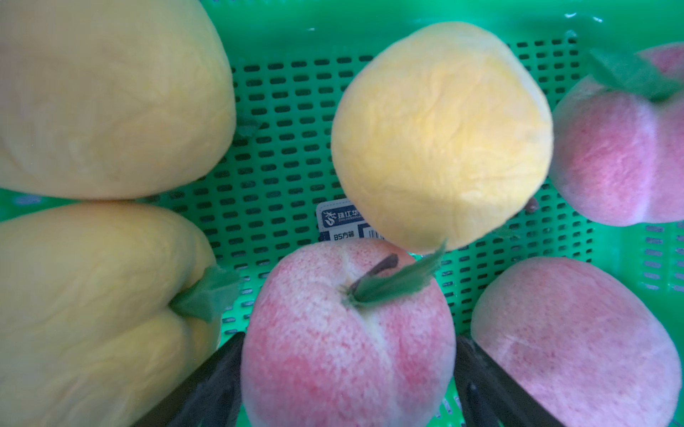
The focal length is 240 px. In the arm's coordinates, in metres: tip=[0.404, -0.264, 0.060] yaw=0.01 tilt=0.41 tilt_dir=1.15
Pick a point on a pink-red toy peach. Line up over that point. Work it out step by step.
Pink-red toy peach: pixel (616, 172)
Going straight down, the gripper lands at: (347, 346)
Gap right in the picture ~ 0.113 m
Gap up in the picture ~ 0.064 m
Picture right, in the arm's axes = (cos(yaw), sin(yaw)) = (cos(0.01), sin(0.01)) = (1.000, 0.010)
Picture up, in the arm's axes = (-sin(yaw), cos(yaw)) = (-0.010, 1.000)
Move = gap right * picture right + gap up * picture up = 0.113 * (1.000, 0.010) + 0.064 * (-0.010, 1.000) = (0.112, 0.065) m
New position = tip + move = (0.404, -0.264) + (0.112, 0.065) = (0.516, -0.199) m
Length of the move = sqrt(0.112**2 + 0.065**2) = 0.129 m
Lined up already (within 0.02 m)? 0.129 >= 0.02, so no
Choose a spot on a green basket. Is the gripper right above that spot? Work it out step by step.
Green basket: pixel (300, 46)
Going straight down, the gripper lands at: (347, 346)
Gap right in the picture ~ -0.016 m
Gap up in the picture ~ 0.125 m
Picture right, in the arm's axes = (cos(yaw), sin(yaw)) = (cos(0.01), sin(0.01)) = (1.000, 0.010)
Picture up, in the arm's axes = (-sin(yaw), cos(yaw)) = (-0.010, 1.000)
Move = gap right * picture right + gap up * picture up = -0.016 * (1.000, 0.010) + 0.125 * (-0.010, 1.000) = (-0.017, 0.125) m
New position = tip + move = (0.404, -0.264) + (-0.017, 0.125) = (0.387, -0.139) m
Length of the move = sqrt((-0.017)**2 + 0.125**2) = 0.126 m
Lined up (within 0.02 m)? 0.126 >= 0.02, so no
